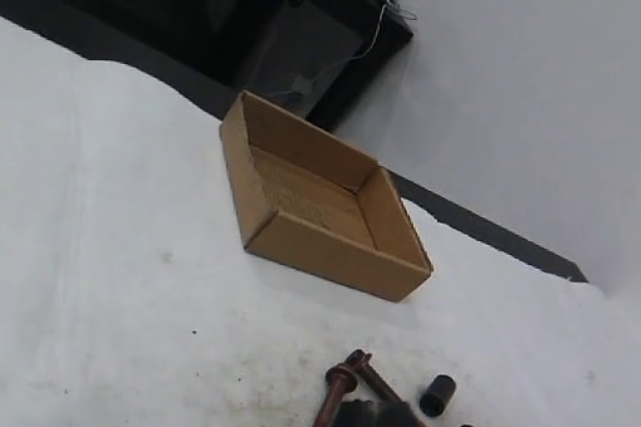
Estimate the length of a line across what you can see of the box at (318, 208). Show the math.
Actual size: about 18.4 cm
Edge pixels: (225, 158), (432, 269)
Size in pixels = sqrt((432 - 225)^2 + (269 - 158)^2) = 235 px
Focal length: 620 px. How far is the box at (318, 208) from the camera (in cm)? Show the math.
Depth = focal length * actual size / size in pixels = 620 * 18.4 / 235 = 48.5 cm
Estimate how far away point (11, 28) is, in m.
0.427
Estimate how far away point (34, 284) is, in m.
0.293
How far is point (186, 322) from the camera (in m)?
0.341
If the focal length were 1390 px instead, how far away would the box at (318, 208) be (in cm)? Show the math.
Depth = focal length * actual size / size in pixels = 1390 * 18.4 / 235 = 108.8 cm
